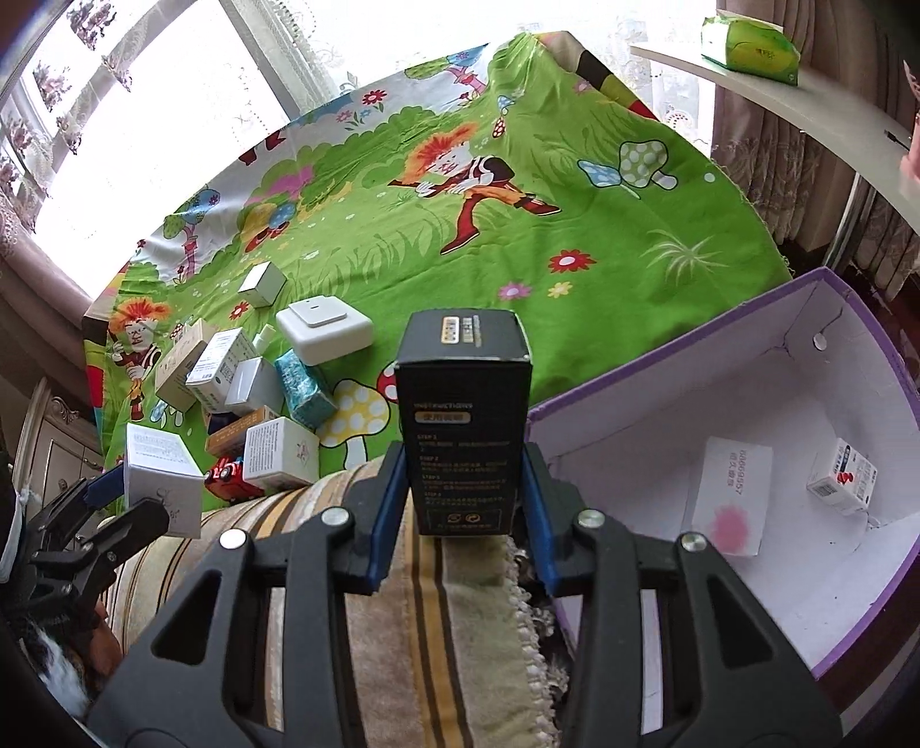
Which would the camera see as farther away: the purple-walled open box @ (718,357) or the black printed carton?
purple-walled open box
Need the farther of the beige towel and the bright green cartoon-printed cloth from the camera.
bright green cartoon-printed cloth
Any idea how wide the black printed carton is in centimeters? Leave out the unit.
3.7
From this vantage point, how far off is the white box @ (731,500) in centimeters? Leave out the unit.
19.0
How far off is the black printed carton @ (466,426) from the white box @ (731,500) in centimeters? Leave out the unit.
23.0
